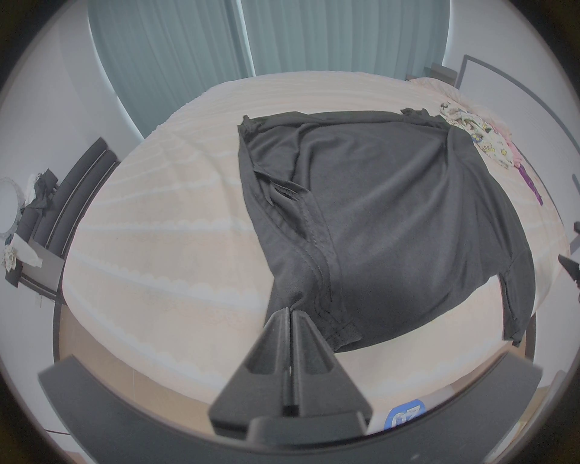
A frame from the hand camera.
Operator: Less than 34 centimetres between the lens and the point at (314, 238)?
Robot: yes
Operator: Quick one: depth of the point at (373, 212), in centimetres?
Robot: 15.7 centimetres
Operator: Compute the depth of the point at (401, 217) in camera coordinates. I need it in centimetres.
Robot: 15.2 centimetres
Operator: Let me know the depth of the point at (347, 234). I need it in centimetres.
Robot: 14.5 centimetres
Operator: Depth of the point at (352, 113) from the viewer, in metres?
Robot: 0.285 metres
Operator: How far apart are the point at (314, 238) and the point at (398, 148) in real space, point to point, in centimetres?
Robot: 23.1 centimetres
